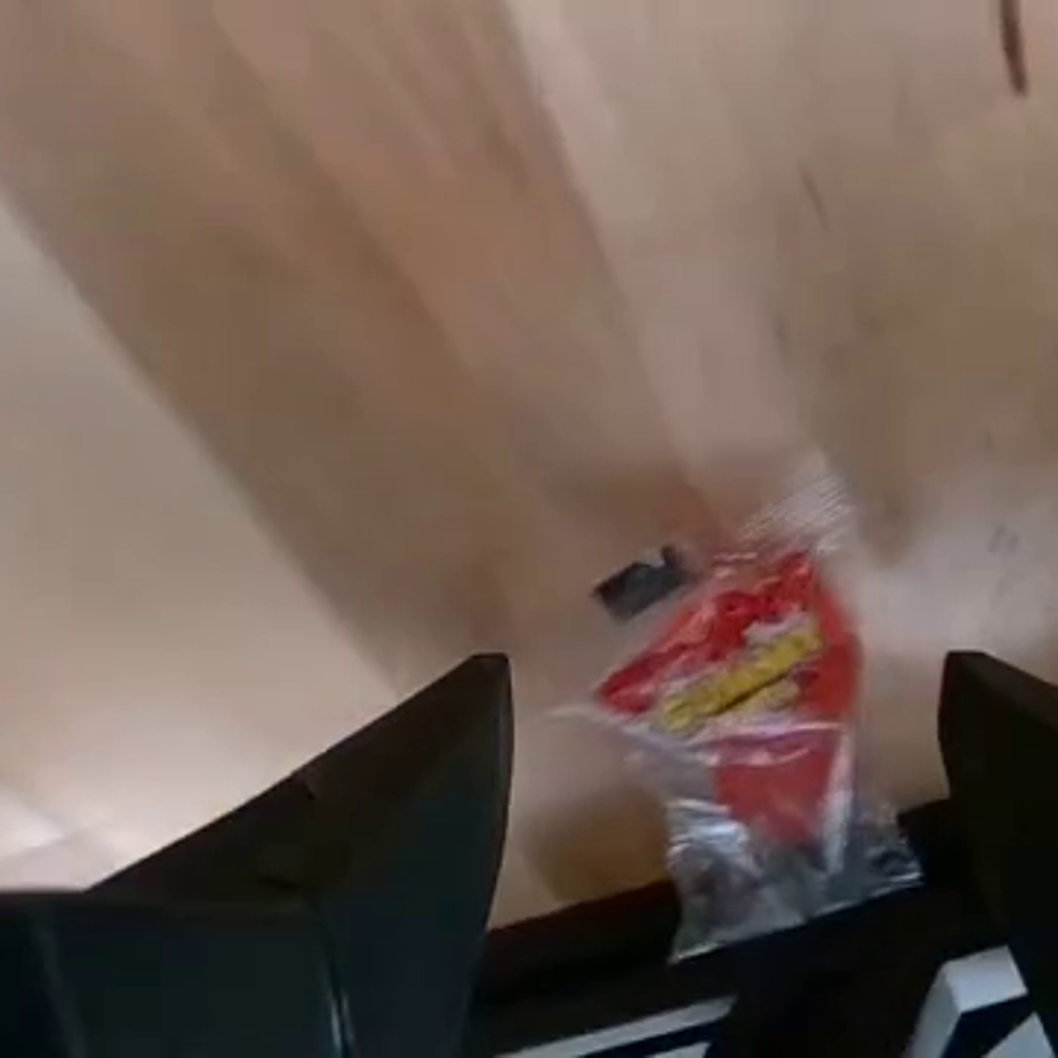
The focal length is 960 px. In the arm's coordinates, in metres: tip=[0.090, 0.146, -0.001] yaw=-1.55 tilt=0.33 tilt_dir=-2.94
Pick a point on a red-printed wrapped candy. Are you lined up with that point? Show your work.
Red-printed wrapped candy: at (742, 692)
Where the gripper would land: (734, 641)
Offset right in the picture ≈ 0.002 m
Offset up in the picture ≈ -0.009 m
Picture right, in the arm's axes = (cos(yaw), sin(yaw)) = (cos(-1.55), sin(-1.55)) = (0.021, -1.000)
Picture up, in the arm's axes = (-sin(yaw), cos(yaw)) = (1.000, 0.021)
Move = offset right × picture right + offset up × picture up = 0.002 × (0.021, -1.000) + (-0.009) × (1.000, 0.021) = (-0.009, -0.002) m
Target = tip + move = (0.090, 0.146) + (-0.009, -0.002) = (0.081, 0.144) m
Length of the move = √((-0.009)² + (-0.002)²) = 0.009 m
Lined up (within 0.02 m)? 0.009 < 0.02, so yes
